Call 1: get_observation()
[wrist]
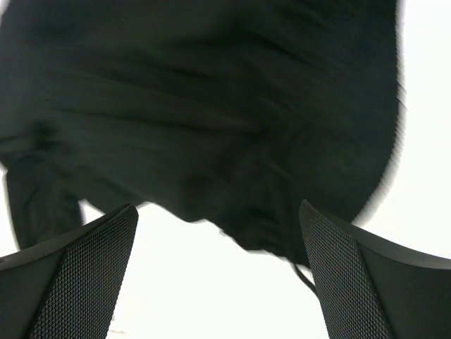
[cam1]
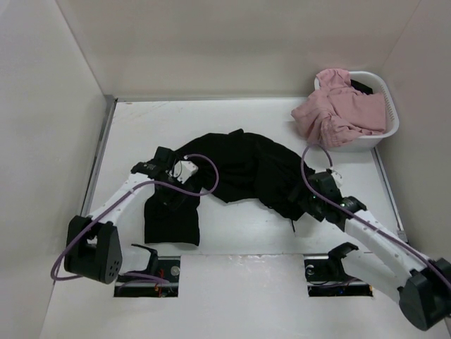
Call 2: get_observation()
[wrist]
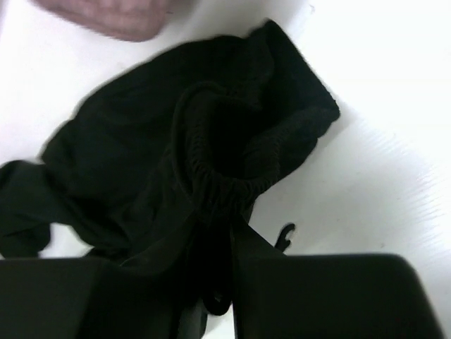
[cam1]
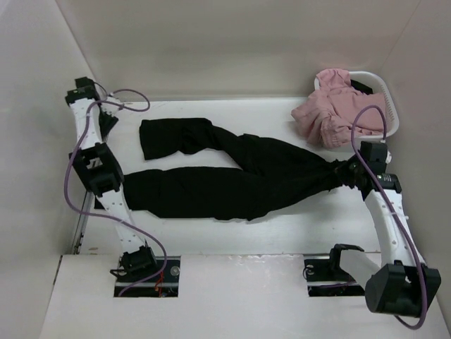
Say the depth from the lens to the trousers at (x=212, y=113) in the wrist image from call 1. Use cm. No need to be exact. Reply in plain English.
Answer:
The camera is separated from the trousers at (x=212, y=113) in the wrist image from call 1 by 25cm.
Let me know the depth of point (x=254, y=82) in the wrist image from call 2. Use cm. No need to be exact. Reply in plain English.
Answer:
Relative to the camera, point (x=254, y=82) in the wrist image from call 2 sits at a depth of 23cm.
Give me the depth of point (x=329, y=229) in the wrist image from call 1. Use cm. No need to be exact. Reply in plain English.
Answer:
The image puts point (x=329, y=229) in the wrist image from call 1 at a depth of 10cm.
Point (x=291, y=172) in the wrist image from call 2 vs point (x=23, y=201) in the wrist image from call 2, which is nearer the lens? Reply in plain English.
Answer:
Of point (x=291, y=172) in the wrist image from call 2 and point (x=23, y=201) in the wrist image from call 2, nearest the camera position is point (x=291, y=172) in the wrist image from call 2.
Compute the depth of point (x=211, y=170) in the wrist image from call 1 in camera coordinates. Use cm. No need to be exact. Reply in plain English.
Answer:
The camera sees point (x=211, y=170) in the wrist image from call 1 at a depth of 26cm.
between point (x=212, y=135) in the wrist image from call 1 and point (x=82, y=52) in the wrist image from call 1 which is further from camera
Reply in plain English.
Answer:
Ranking point (x=212, y=135) in the wrist image from call 1 and point (x=82, y=52) in the wrist image from call 1 by depth, the farther comes out as point (x=82, y=52) in the wrist image from call 1.
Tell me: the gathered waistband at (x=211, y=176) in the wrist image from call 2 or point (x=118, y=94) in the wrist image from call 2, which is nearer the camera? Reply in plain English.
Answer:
Of the gathered waistband at (x=211, y=176) in the wrist image from call 2 and point (x=118, y=94) in the wrist image from call 2, the one in front from the camera's view is the gathered waistband at (x=211, y=176) in the wrist image from call 2.
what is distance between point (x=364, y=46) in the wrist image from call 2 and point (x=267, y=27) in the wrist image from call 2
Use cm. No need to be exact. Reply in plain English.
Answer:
Measured point to point, point (x=364, y=46) in the wrist image from call 2 and point (x=267, y=27) in the wrist image from call 2 are 8cm apart.
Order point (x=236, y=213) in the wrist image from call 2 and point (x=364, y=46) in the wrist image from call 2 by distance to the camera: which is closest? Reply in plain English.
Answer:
Between point (x=236, y=213) in the wrist image from call 2 and point (x=364, y=46) in the wrist image from call 2, the lens is nearest to point (x=236, y=213) in the wrist image from call 2.
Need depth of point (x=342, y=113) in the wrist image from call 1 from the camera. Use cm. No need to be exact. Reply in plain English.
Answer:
The estimated depth of point (x=342, y=113) in the wrist image from call 1 from the camera is 21cm.
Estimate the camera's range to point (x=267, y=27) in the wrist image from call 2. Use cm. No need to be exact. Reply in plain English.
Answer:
In camera coordinates, point (x=267, y=27) in the wrist image from call 2 has a depth of 25cm.
